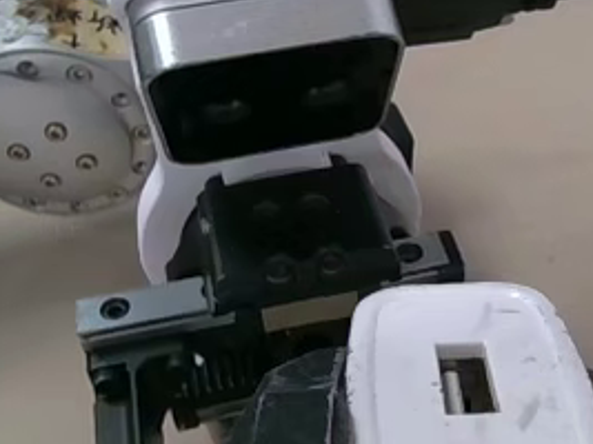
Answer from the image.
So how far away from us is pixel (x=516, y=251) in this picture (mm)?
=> The range from the camera to pixel (x=516, y=251) is 254 millimeters.
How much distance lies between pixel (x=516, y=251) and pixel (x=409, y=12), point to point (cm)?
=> The actual distance between pixel (x=516, y=251) and pixel (x=409, y=12) is close to 11.3 centimeters.
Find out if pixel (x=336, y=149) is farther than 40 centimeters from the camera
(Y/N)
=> N
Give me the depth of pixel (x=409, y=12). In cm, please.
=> From the viewpoint of this photo, pixel (x=409, y=12) is 16.0 centimeters away.
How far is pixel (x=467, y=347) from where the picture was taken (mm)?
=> Pixel (x=467, y=347) is at a depth of 81 millimeters.
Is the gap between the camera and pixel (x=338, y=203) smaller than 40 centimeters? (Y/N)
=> Y
